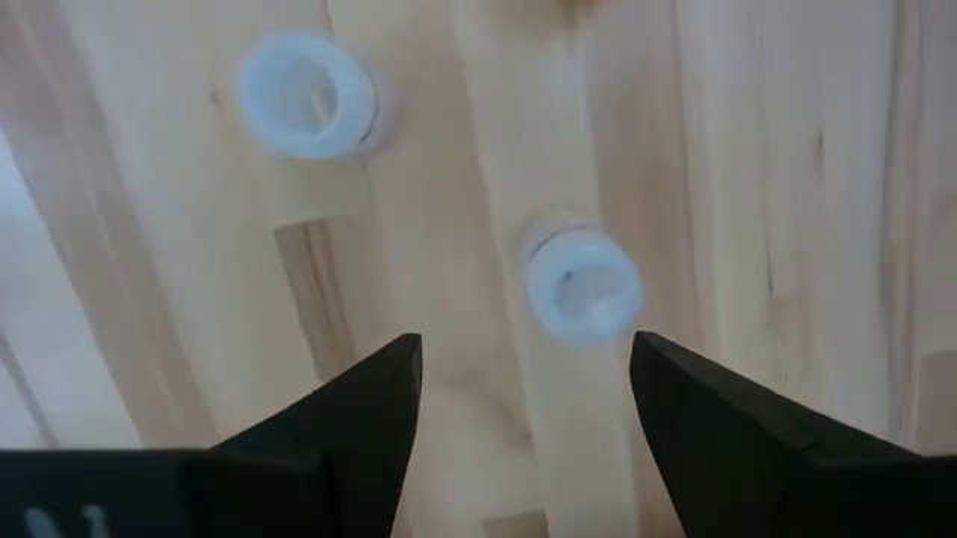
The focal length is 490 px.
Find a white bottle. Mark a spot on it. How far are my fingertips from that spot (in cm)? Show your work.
Where the fingertips would meet: pixel (533, 355), depth: about 10.9 cm
White bottle: pixel (314, 97), depth: about 12.4 cm
Forward = object depth - fingertip depth = 12.4 - 10.9 = 1.5 cm
Right of the fingertips: about -5.4 cm
Down from the fingertips: about -6.3 cm
Total distance = sqrt(forward^2 + right^2 + down^2) = sqrt(1.5^2 + (-5.4)^2 + (-6.3)^2) = 8.4 cm
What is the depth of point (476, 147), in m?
0.188
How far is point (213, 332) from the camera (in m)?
0.209
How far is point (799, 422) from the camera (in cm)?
6.6
